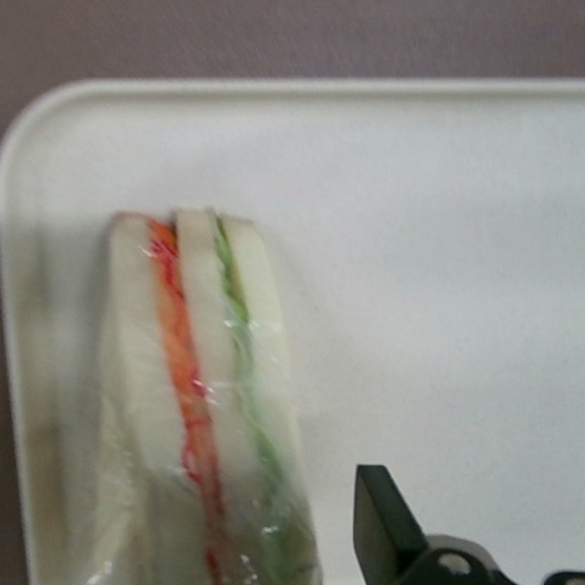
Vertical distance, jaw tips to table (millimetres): 53
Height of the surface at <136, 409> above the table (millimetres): 47
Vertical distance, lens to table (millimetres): 204
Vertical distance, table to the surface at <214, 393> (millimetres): 46
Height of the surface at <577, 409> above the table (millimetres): 0
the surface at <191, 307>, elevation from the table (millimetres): 30
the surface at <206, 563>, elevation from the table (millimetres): 68
